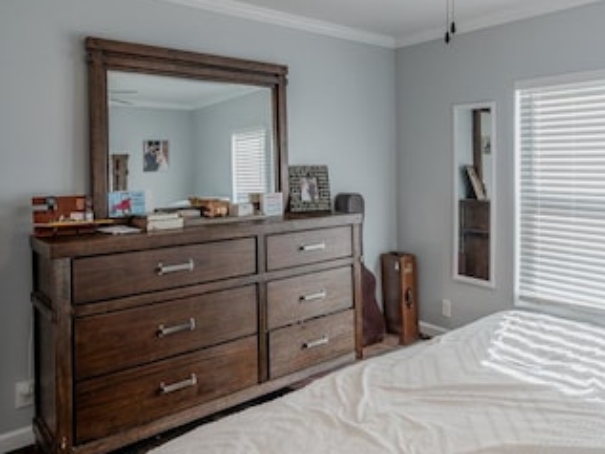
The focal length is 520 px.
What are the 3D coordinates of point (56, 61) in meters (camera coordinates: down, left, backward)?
(-0.86, 1.23, -2.79)

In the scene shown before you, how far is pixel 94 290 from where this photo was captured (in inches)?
97.3

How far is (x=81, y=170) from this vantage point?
115 inches

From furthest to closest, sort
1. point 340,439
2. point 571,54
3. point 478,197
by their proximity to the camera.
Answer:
point 478,197
point 571,54
point 340,439

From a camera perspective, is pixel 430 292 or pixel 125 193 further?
pixel 430 292

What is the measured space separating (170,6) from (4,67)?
36.6 inches

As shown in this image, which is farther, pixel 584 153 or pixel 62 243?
pixel 584 153

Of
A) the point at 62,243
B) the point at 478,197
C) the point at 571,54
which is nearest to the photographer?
the point at 62,243

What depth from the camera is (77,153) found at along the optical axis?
2889mm

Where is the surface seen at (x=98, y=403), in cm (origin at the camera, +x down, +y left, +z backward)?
(75, 86, -253)

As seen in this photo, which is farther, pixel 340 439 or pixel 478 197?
pixel 478 197

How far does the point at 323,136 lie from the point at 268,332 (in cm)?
151

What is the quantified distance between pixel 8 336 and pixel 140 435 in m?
0.82

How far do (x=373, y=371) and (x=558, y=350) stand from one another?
2.31ft

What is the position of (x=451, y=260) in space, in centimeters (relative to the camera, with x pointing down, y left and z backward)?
(24, -114, -379)

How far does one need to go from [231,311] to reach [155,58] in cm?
148

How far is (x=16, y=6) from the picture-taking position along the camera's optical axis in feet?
8.76

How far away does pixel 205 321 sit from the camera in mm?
2769

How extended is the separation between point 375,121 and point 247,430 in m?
3.02

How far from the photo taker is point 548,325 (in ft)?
6.78

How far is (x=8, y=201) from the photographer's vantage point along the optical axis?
2741 millimetres

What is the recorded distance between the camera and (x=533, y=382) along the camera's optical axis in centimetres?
156

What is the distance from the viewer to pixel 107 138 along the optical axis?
2.91 meters
